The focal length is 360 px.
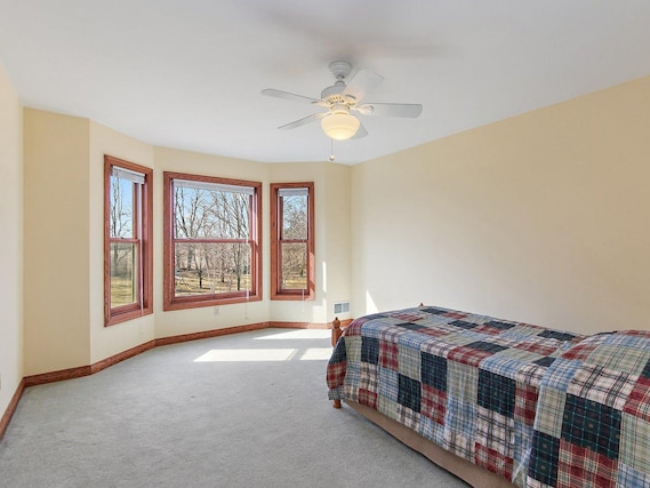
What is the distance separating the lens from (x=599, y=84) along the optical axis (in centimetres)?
268

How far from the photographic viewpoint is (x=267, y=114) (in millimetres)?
3447

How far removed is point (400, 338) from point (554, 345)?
88cm

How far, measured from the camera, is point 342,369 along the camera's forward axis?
8.88 feet

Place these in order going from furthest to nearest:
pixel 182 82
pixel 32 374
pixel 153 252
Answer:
pixel 153 252 > pixel 32 374 > pixel 182 82

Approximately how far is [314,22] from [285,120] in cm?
161

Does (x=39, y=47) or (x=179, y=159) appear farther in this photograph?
(x=179, y=159)

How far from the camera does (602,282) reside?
2790 millimetres

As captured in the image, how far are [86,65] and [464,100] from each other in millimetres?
2870

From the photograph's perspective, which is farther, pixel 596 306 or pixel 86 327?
pixel 86 327

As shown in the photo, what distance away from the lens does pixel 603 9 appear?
72.9 inches

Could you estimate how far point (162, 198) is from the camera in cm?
468

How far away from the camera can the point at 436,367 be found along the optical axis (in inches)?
81.4

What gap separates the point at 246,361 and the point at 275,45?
3.11m

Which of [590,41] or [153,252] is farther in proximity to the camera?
[153,252]

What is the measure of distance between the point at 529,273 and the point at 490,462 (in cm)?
206

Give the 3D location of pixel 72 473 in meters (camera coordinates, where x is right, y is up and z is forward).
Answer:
(-1.43, -1.31, 2.13)

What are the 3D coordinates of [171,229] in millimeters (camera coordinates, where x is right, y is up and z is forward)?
(-1970, 191, 4775)

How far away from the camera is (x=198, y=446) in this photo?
2380 mm

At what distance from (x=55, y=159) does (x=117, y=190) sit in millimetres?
710

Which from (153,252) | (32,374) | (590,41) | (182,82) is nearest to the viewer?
(590,41)

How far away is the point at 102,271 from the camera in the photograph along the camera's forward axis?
3.86 metres

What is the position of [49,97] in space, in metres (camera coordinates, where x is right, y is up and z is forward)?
(-2.30, 1.23, 3.15)
